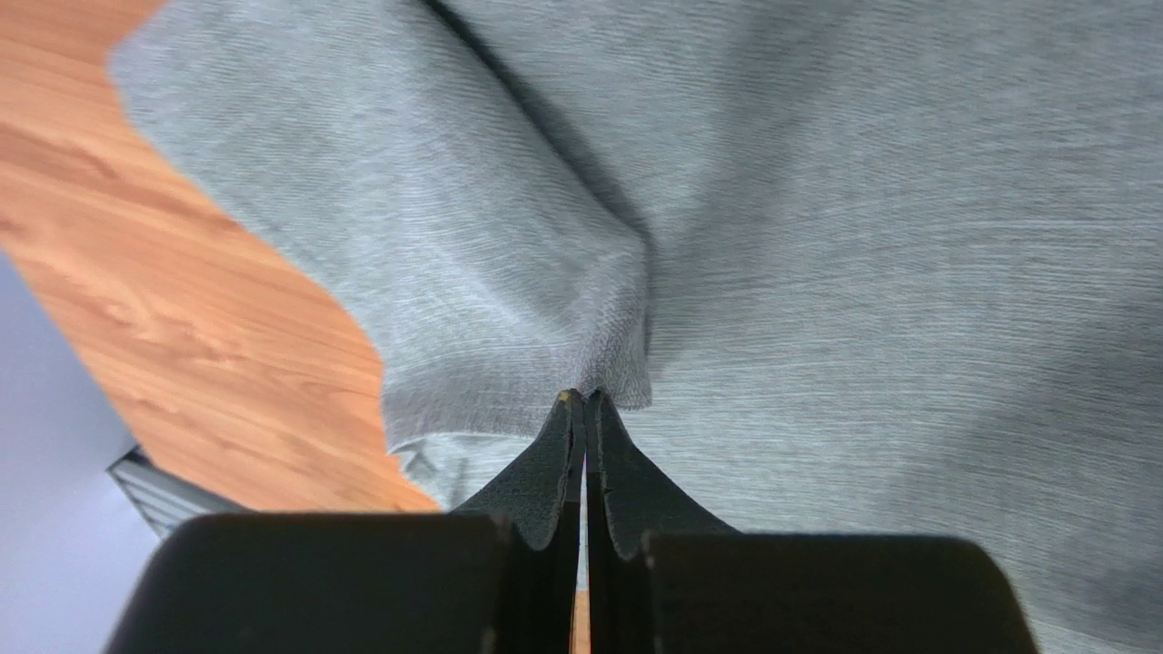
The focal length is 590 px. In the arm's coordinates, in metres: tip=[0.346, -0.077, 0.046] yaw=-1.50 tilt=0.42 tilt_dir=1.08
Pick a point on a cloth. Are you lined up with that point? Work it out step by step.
Cloth: at (777, 214)
Spot straight below the gripper: (602, 378)
Error right in the picture ≈ 0.035 m
Error up in the picture ≈ 0.045 m
Picture right, in the arm's axes = (cos(yaw), sin(yaw)) = (cos(-1.50), sin(-1.50)) = (0.071, -0.997)
Picture up, in the arm's axes = (-sin(yaw), cos(yaw)) = (0.997, 0.071)
Move = error right * picture right + error up * picture up = 0.035 * (0.071, -0.997) + 0.045 * (0.997, 0.071) = (0.047, -0.032) m
Target = tip + move = (0.346, -0.077) + (0.047, -0.032) = (0.393, -0.109) m
Length of the move = sqrt(0.047^2 + (-0.032)^2) = 0.057 m
Lined up (within 0.02 m)? 0.057 >= 0.02, so no
